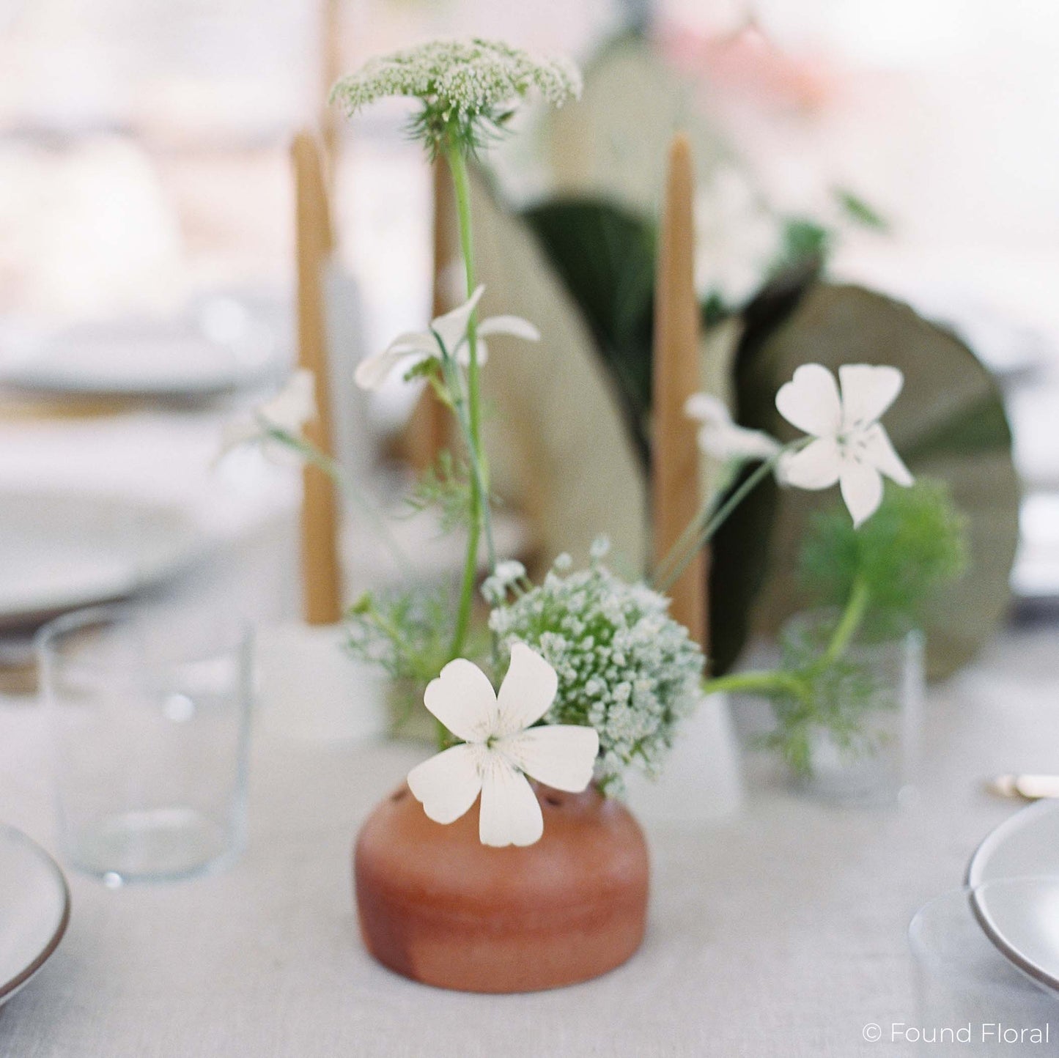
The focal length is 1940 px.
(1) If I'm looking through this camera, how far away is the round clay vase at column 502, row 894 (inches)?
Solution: Approx. 24.0 in
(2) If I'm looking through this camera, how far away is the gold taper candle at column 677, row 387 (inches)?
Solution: Approx. 29.4 in
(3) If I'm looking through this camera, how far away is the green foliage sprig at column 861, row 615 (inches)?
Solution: Approx. 31.0 in
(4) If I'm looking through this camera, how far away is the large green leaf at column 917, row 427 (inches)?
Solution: Approx. 34.2 in
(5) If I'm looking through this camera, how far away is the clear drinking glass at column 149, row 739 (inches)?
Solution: Approx. 28.3 in
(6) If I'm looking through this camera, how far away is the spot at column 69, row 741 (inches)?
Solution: Approx. 27.5 in
